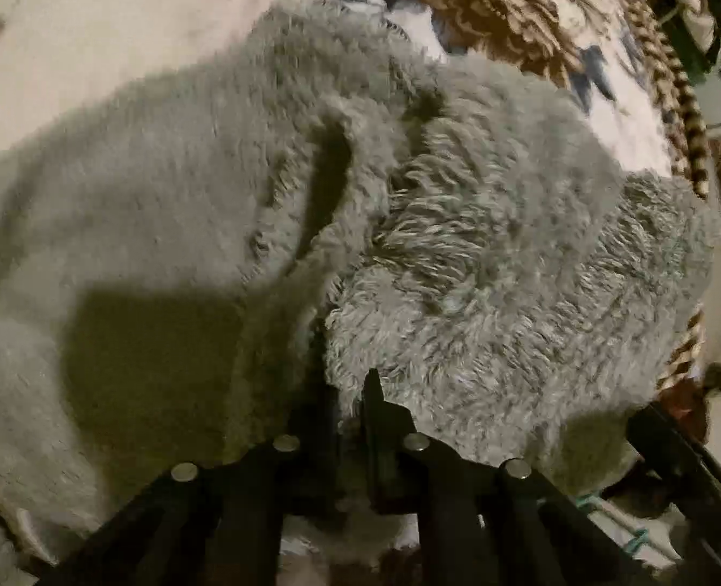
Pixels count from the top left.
1. Need depth of the spot at x=333, y=156 from the camera. [inches]
roughly 4.3 inches
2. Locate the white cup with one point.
no white cup visible
3. Give me the range from the camera to the spot at x=203, y=157. [inches]
roughly 4.4 inches
4. Give the pixel coordinates of the grey fluffy pants.
x=451, y=249
